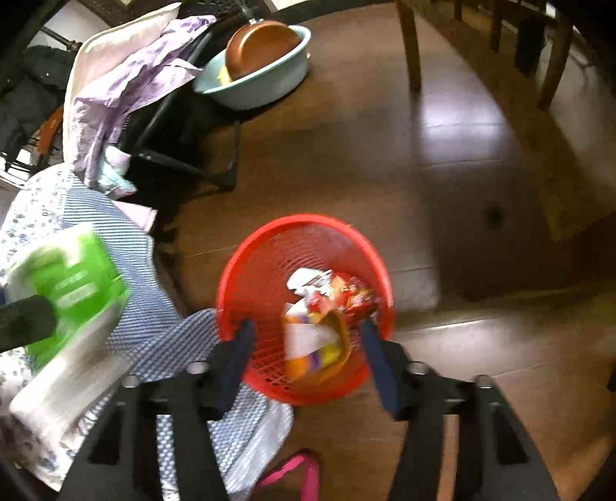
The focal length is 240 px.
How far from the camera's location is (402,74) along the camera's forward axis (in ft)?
1.495

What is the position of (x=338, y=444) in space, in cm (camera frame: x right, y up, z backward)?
(5.5, -33.6, -34.5)

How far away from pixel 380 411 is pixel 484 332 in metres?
0.219

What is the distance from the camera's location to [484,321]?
0.993 ft

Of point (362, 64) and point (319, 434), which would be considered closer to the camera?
point (319, 434)

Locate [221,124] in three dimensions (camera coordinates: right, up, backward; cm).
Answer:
(-30.1, 47.2, -67.1)

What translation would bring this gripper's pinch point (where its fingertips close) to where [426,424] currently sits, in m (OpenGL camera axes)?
(0.033, -0.010, 0.079)

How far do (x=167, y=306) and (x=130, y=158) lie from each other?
0.303 meters

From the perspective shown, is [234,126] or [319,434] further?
[234,126]

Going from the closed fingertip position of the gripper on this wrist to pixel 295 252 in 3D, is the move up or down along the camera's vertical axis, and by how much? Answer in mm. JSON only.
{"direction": "up", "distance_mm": 52}

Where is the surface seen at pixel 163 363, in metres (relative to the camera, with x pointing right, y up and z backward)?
(-0.152, -0.105, -0.197)

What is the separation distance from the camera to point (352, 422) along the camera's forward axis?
0.348m

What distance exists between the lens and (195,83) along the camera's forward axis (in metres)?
0.485

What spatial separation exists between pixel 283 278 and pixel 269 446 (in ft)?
0.829

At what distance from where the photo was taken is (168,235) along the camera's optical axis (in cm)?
64.4

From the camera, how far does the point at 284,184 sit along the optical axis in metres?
0.507

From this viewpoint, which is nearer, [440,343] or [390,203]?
[440,343]

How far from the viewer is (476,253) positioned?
0.330 metres

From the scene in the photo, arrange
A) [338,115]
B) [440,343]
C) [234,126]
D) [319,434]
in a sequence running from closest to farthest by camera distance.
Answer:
[440,343], [319,434], [338,115], [234,126]

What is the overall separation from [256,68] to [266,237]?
520mm

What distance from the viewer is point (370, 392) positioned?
35.1 cm

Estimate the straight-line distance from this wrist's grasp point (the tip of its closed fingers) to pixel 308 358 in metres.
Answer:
0.185

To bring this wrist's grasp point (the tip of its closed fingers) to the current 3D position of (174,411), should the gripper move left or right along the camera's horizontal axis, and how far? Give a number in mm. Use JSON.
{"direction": "left", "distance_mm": 43}

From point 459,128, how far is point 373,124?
20.0cm

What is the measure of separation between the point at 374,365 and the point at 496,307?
35.0 centimetres

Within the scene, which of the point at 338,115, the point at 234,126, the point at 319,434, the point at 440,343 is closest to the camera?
the point at 440,343

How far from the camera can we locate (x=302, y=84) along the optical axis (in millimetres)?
573
